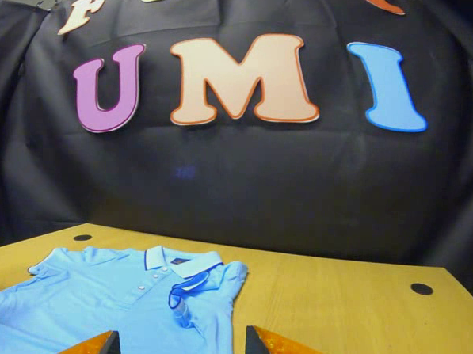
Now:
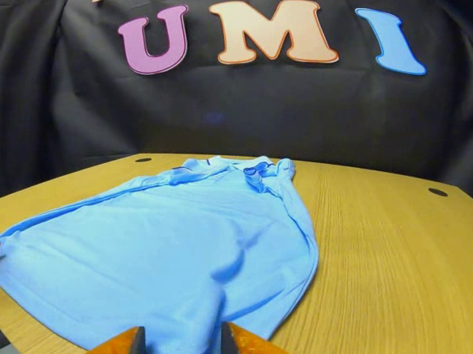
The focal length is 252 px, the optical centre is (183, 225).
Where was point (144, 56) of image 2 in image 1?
[94, 109]
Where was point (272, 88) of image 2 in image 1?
[231, 157]
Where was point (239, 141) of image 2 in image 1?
[190, 224]
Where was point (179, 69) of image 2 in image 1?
[128, 128]
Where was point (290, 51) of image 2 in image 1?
[258, 108]
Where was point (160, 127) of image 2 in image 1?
[104, 197]
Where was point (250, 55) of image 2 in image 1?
[209, 113]
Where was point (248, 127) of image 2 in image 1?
[200, 206]
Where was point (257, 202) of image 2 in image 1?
[168, 348]
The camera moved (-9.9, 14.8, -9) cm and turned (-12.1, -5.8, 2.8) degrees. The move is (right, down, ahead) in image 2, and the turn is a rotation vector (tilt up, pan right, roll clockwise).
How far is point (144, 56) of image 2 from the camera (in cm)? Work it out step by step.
Same point in image 1: (94, 109)
Lens distortion: too large to triangulate
Estimated depth ≈ 70.8 cm
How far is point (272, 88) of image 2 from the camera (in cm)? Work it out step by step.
Same point in image 1: (231, 157)
Lens distortion: too large to triangulate
Estimated depth ≈ 61.3 cm
